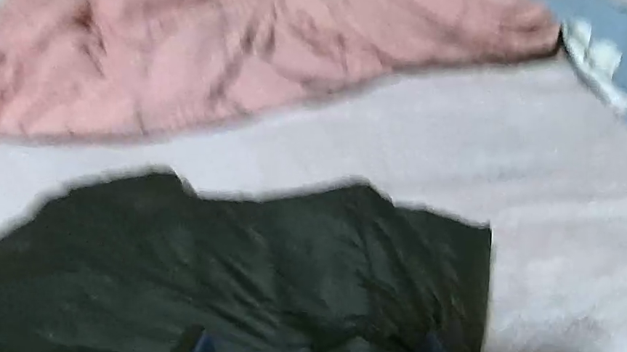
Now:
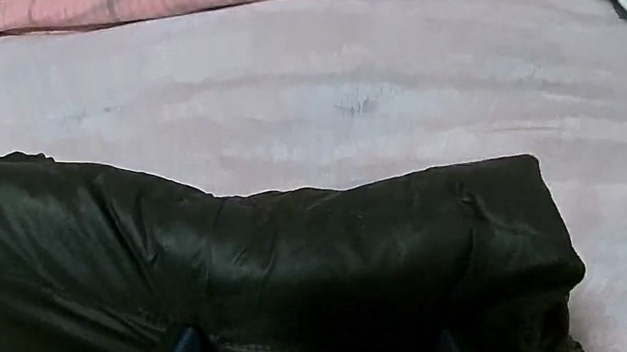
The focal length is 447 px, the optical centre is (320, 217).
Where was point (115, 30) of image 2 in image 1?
[146, 144]
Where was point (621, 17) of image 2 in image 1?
[580, 83]
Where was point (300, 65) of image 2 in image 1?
[302, 180]
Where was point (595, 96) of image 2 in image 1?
[543, 177]
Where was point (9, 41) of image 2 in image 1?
[50, 148]
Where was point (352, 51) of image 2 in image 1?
[343, 163]
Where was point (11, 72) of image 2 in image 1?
[59, 181]
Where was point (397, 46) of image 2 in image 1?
[379, 153]
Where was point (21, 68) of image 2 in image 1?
[68, 178]
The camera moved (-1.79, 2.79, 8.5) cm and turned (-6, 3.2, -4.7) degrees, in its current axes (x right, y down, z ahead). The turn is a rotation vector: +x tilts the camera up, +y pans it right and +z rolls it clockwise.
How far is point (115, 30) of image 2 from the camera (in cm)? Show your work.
In image 1: (146, 144)
Lens distortion: too large to triangulate
Depth ≈ 36.1 cm
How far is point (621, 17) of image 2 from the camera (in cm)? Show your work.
In image 1: (580, 83)
Lens distortion: too large to triangulate
Depth ≈ 35.0 cm
